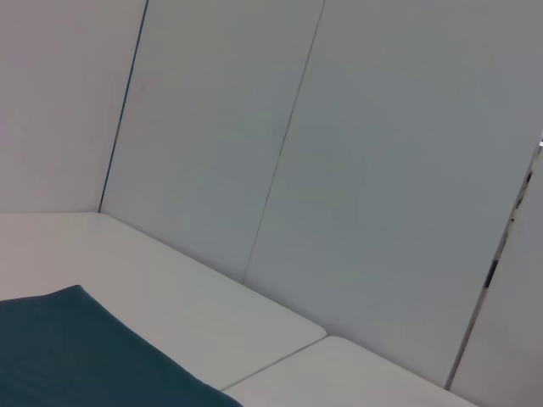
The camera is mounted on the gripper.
Q1. From where the camera sits, does the point at (445,78) lie nearer than the point at (172,168)? (Y/N)
A1. Y

Q2. How far from the camera would you say the point at (233,117) is? A rough figure will do.
A2. 96 cm

Q3. Tell me how far into the scene the point at (310,73) sits, measured from the camera. A rough figure will do.
A3. 88 cm

Q4. Is it the point at (114,369) or the point at (183,329) that's closer to the camera?
A4. the point at (114,369)

Q5. Can you estimate how far the point at (112,318) is from the point at (310,73)? A rough figure will do.
A5. 51 cm

